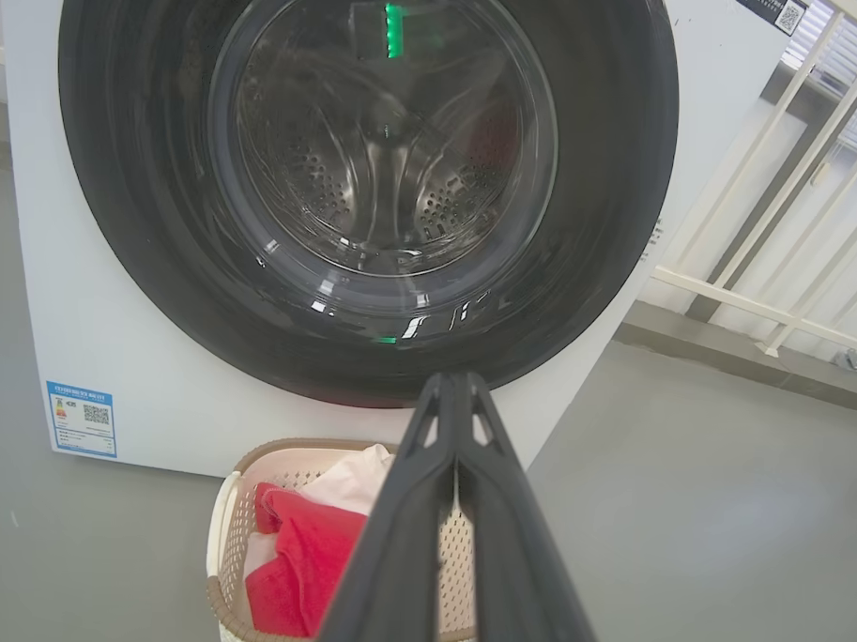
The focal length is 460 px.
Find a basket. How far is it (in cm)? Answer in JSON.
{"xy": [293, 460], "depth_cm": 55.5}
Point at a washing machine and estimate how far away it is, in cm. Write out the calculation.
Location: (364, 176)
Opposite edges: (20, 229), (673, 229)
Size in pixels = 673 - 20 = 653 px
Real size ≈ 61.7 cm
Distance from the camera = focal length * real size / size in pixels = 460 * 61.7 / 653 = 43.5 cm
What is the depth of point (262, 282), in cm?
46.7
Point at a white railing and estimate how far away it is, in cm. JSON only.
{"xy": [835, 267], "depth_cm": 152.5}
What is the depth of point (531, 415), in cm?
56.5
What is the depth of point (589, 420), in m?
1.11
